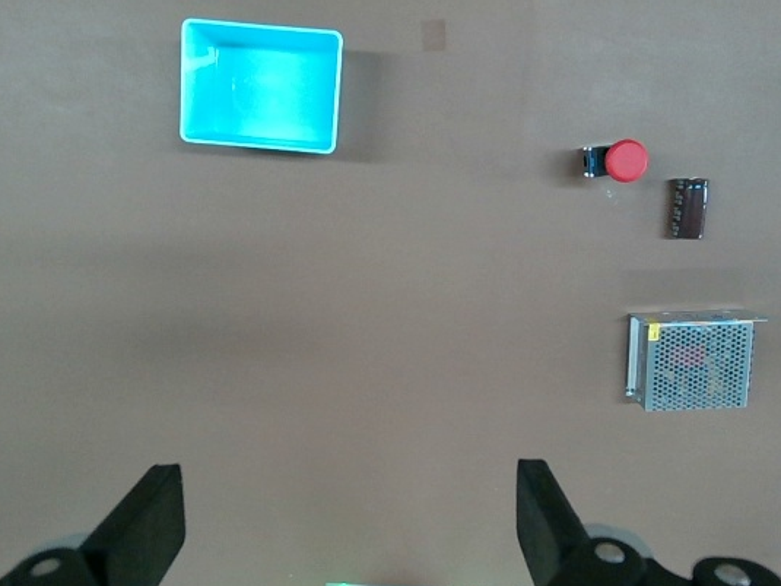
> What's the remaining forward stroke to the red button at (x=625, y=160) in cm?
~36cm
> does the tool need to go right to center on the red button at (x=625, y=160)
yes
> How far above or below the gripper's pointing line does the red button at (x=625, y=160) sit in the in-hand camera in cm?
up by 12cm
